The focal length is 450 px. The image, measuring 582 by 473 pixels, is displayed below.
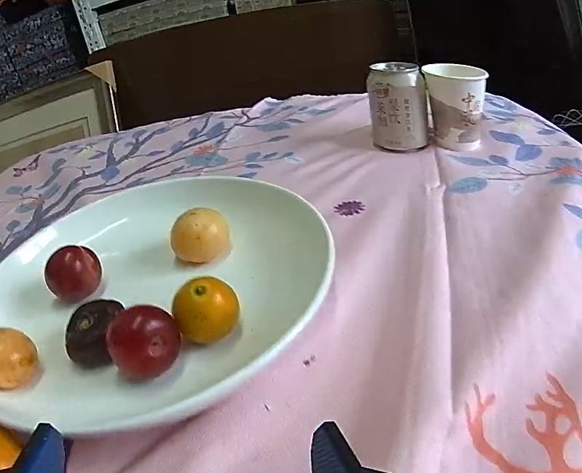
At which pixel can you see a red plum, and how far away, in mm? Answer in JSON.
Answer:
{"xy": [143, 340], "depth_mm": 208}

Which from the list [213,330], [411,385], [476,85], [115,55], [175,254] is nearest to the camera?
[411,385]

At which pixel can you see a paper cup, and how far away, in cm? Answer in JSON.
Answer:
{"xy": [454, 104], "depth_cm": 43.5}

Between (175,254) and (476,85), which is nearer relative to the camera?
(175,254)

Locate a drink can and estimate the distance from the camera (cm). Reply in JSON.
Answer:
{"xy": [396, 112], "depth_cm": 45.5}

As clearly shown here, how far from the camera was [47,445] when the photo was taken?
0.293 feet

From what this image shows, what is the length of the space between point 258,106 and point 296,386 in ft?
1.769

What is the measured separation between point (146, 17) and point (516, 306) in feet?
4.298

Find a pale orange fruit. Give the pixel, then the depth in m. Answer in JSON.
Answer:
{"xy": [4, 357], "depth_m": 0.209}

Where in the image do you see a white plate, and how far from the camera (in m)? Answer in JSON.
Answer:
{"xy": [259, 228], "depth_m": 0.327}

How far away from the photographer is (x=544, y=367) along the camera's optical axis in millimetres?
202

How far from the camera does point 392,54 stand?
1144 mm

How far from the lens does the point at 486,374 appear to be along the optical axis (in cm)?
20.1

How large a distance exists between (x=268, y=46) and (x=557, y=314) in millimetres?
1119

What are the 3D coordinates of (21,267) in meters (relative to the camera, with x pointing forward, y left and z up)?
(0.310, 0.212, -0.019)

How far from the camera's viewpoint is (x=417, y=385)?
19.8cm

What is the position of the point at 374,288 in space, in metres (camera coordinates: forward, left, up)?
(0.278, -0.053, -0.031)

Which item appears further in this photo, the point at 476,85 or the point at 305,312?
the point at 476,85

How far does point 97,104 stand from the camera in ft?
3.988

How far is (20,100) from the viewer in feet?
4.009

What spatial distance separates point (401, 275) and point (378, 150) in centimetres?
23.6

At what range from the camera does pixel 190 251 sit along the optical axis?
306 millimetres
